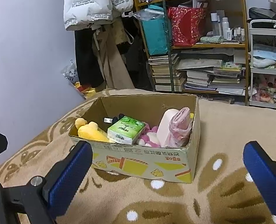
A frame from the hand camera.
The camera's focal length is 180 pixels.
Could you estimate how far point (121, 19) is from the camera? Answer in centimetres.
117.8
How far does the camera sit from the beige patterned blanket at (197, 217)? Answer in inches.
10.1
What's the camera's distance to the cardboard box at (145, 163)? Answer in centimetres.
31.4
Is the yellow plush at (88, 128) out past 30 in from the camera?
No.
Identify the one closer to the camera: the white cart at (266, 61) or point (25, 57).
white cart at (266, 61)
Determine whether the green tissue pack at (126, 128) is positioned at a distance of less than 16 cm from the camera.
No.
